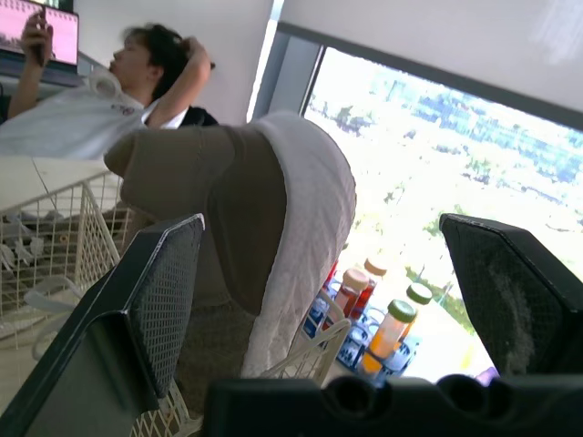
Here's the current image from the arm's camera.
From the surface at x=358, y=19, how far is the surface at x=163, y=229?
A) 289 millimeters
B) 154 millimeters
C) 1011 millimeters
D) 540 millimeters
-> C
For this image, determine the depth of the surface at x=358, y=19.
A) 467 millimeters
B) 925 millimeters
-> B
What distance is there between the surface at x=28, y=69 and the surface at x=406, y=40?
A) 994 millimeters
B) 254 millimeters
C) 502 millimeters
D) 128 millimeters
-> A
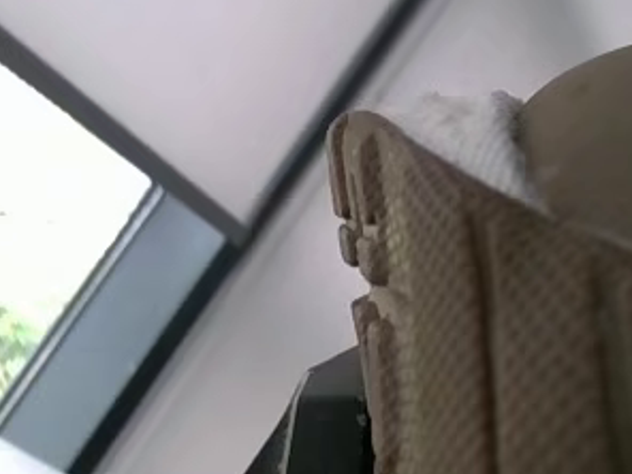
From the surface at x=329, y=462, how far is the surface at x=460, y=263?
A) 39 millimeters
B) 144 millimeters
C) 20 millimeters
D) 74 millimeters
-> C
For this image, determine the depth of the surface at x=460, y=263.
A) 120 millimeters
B) 62 millimeters
-> B
What distance is there between the surface at x=577, y=376 and the surface at x=539, y=150?
-> 20 millimeters.
